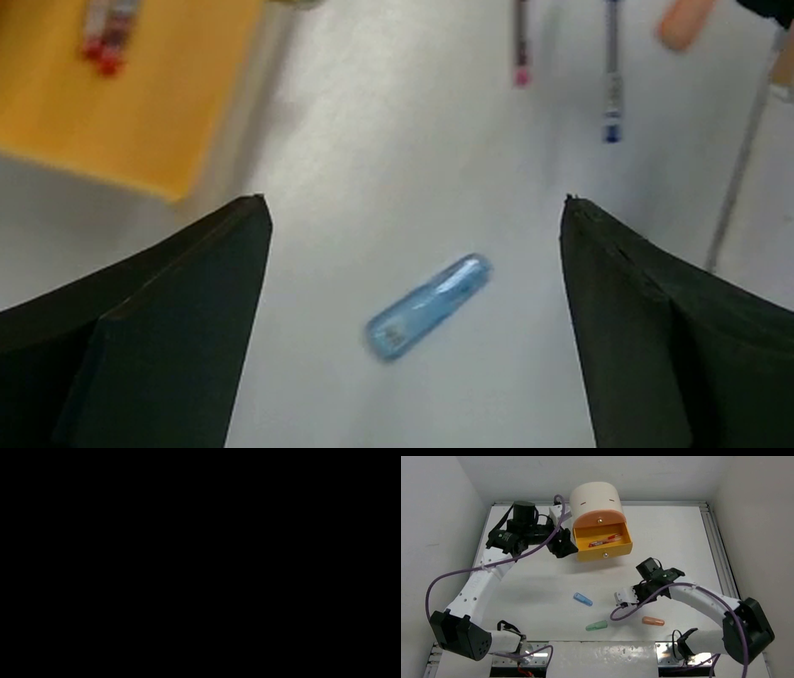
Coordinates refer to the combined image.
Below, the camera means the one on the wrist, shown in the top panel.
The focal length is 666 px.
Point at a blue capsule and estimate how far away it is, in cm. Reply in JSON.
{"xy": [429, 306], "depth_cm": 39.8}
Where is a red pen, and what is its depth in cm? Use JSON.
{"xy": [522, 8], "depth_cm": 46.9}
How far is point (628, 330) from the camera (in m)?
0.10
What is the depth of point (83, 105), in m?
0.30
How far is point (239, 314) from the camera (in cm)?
13.3
